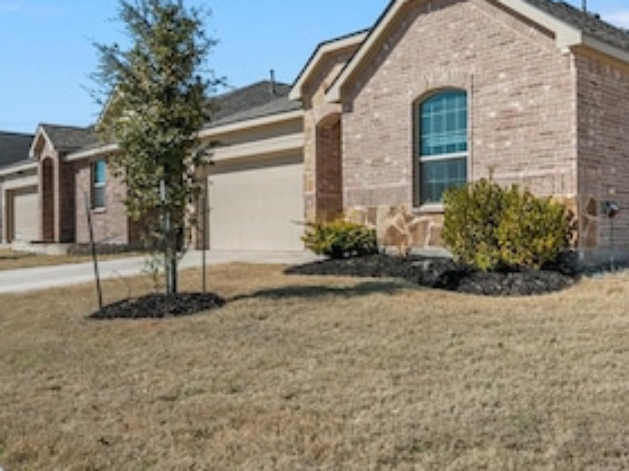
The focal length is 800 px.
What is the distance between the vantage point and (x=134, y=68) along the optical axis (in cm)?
1062

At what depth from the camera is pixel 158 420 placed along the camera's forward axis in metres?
5.77

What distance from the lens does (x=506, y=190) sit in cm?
1224

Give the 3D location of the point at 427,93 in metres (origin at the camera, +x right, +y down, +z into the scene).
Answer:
(2.01, -2.53, 14.05)

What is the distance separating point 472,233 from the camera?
38.8ft

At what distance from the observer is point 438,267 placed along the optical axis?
12.4m

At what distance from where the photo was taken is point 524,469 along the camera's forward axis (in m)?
4.43

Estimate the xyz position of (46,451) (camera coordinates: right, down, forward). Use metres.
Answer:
(-1.62, 1.31, 5.30)

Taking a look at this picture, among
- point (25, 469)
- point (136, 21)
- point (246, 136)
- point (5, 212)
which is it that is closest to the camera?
point (25, 469)

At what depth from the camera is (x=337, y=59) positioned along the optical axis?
1738 centimetres

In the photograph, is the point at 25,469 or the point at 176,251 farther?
the point at 176,251

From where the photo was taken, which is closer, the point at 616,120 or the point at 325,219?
the point at 616,120

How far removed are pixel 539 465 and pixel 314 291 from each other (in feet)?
23.2

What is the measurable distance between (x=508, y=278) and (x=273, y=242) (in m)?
9.60

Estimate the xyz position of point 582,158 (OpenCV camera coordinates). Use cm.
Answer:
(403, -114, 1167)

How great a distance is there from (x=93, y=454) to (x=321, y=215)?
11.7 m

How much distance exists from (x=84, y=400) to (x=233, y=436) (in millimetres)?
1714

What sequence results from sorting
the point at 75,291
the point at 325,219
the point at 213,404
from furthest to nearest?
the point at 325,219 → the point at 75,291 → the point at 213,404

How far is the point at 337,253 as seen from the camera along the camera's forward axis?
14.8 m

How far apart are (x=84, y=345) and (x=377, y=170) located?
780 cm

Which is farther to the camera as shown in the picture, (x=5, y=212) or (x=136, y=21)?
(x=5, y=212)

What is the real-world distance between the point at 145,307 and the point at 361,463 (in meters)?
6.60

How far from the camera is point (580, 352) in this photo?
274 inches
